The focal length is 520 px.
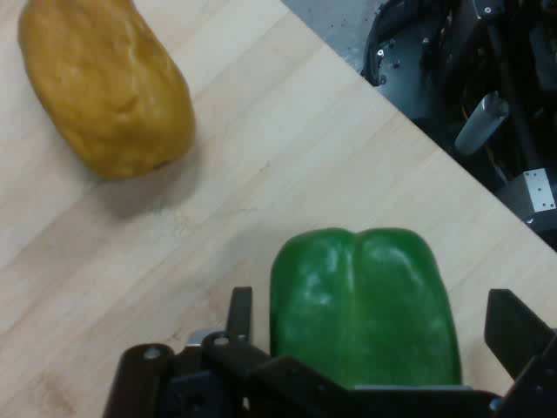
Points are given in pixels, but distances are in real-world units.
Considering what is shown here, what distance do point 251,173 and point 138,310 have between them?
0.260 ft

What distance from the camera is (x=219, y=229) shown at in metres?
0.240

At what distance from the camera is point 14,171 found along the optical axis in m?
0.251

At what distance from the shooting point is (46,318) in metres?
0.235

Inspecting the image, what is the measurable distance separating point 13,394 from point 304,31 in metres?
0.211

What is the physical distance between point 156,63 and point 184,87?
0.050 ft

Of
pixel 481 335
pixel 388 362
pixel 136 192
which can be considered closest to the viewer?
pixel 388 362

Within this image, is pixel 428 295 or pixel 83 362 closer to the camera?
pixel 428 295

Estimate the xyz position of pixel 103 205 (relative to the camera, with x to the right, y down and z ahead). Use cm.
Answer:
(-8.1, -0.1, 24.5)

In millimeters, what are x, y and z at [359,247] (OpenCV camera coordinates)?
(27, 13, 179)

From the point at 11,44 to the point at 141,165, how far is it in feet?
0.356

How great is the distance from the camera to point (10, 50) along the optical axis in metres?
0.265

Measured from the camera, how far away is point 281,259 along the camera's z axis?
0.613 feet

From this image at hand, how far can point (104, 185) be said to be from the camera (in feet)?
0.810

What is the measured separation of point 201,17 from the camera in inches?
10.34

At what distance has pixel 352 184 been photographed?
0.241 metres

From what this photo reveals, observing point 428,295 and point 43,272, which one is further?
point 43,272

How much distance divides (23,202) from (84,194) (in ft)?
0.095

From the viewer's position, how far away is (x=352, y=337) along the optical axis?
0.169 metres

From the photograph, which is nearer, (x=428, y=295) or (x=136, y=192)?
(x=428, y=295)

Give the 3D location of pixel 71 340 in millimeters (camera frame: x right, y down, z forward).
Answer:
(-91, 58, 232)

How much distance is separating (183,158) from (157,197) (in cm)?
2.2

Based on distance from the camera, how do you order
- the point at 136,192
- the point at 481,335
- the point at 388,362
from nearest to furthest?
1. the point at 388,362
2. the point at 481,335
3. the point at 136,192
